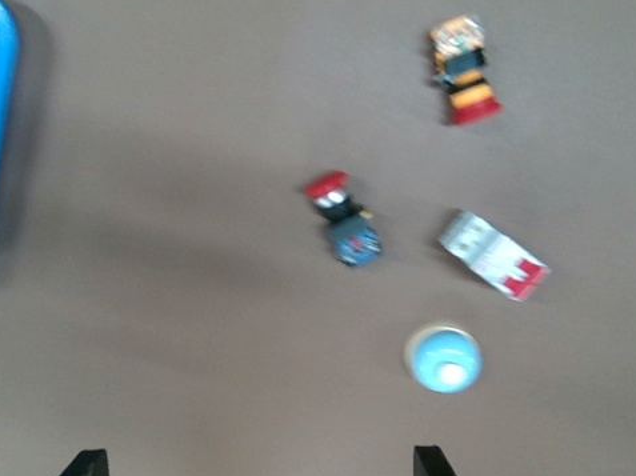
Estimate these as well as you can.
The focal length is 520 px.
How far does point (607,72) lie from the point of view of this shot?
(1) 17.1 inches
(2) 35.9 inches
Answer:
(1)
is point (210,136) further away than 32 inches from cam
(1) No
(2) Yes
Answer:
(1)
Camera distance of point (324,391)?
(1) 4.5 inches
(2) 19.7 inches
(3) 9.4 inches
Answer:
(2)
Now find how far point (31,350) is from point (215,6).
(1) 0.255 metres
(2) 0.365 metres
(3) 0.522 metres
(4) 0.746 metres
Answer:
(2)
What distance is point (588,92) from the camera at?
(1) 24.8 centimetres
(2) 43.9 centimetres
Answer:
(2)
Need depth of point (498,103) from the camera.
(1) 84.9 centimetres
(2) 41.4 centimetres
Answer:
(2)
